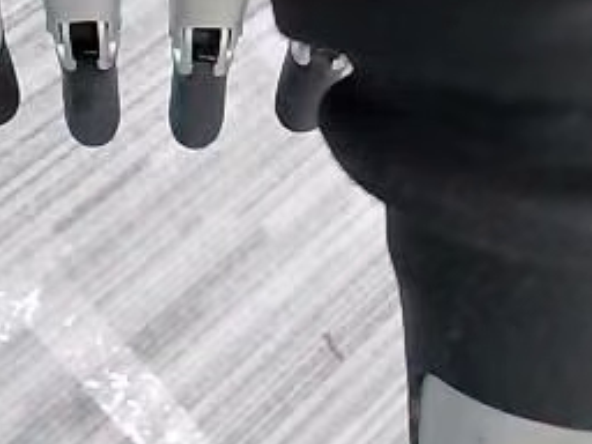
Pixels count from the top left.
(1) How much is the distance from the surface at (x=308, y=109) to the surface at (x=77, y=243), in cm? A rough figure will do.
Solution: 41 cm
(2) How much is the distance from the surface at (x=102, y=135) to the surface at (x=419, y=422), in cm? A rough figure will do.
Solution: 15 cm
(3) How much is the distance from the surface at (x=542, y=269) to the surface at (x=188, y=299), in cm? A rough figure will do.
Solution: 54 cm
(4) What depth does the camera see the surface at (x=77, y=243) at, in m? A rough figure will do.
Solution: 0.56 m
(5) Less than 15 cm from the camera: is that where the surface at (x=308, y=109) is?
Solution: nope
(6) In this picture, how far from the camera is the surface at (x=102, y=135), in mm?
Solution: 207 mm
